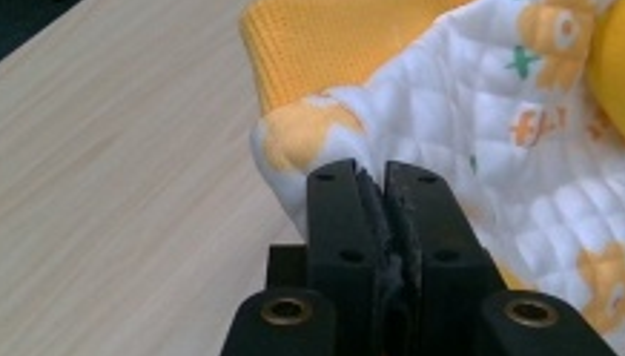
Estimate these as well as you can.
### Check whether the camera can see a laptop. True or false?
False.

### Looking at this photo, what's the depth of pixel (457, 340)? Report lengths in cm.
7.9 cm.

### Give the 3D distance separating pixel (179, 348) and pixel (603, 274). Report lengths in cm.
17.7 cm.

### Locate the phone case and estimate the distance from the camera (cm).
Not in view.

